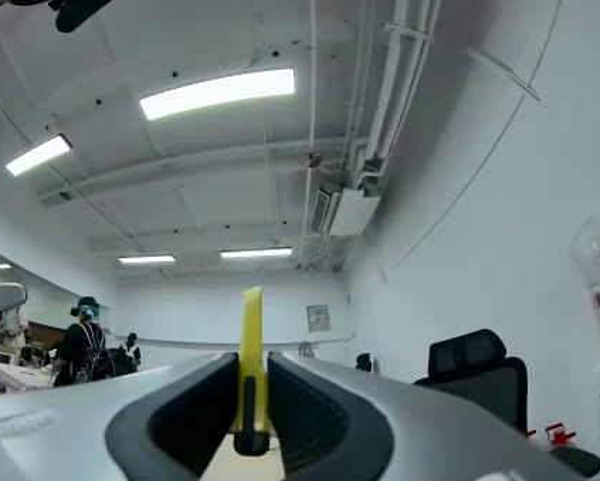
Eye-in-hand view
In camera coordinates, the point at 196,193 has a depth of 3.07 m.
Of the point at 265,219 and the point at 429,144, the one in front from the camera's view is the point at 429,144.
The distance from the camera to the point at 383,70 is 2.00 m.
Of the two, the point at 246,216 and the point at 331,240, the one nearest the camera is the point at 246,216.
